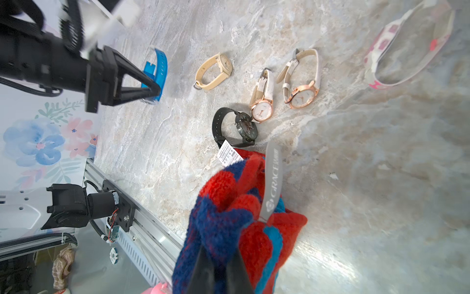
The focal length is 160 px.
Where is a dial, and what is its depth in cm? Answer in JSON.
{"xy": [262, 112], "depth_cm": 22.9}
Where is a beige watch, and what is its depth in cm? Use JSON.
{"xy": [260, 91], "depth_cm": 24.1}
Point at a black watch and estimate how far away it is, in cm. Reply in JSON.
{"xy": [245, 126], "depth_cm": 23.3}
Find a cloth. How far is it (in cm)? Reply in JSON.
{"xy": [224, 227], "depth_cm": 7.3}
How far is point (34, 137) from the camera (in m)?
0.534
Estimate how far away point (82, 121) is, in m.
0.623
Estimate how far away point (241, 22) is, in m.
0.280
